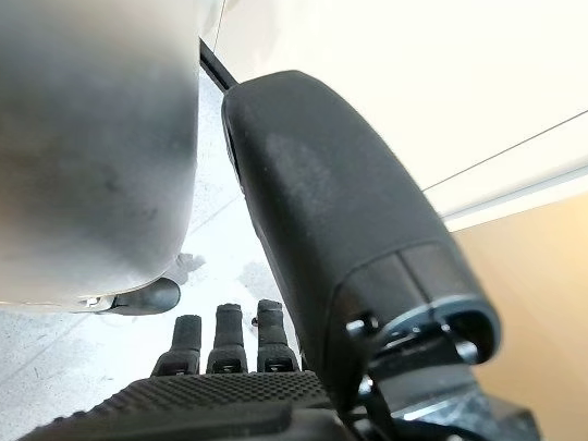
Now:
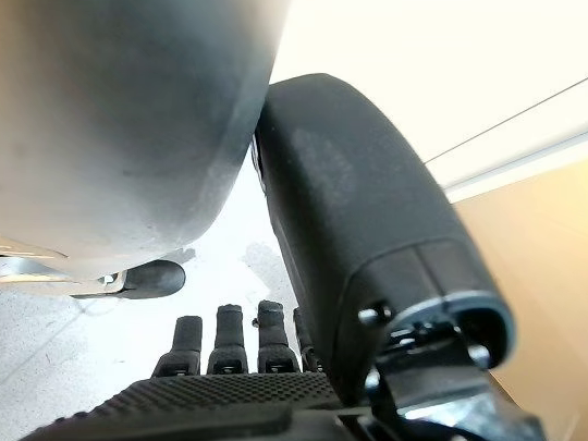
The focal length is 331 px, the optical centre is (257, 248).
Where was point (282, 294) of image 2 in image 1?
hidden
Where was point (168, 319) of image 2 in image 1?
[160, 337]
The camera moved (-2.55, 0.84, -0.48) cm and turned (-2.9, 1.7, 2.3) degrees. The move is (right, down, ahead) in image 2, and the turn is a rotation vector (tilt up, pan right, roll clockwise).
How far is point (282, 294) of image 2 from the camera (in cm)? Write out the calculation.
Same point in image 1: hidden, so can't triangulate
Depth ≈ 75.3 cm
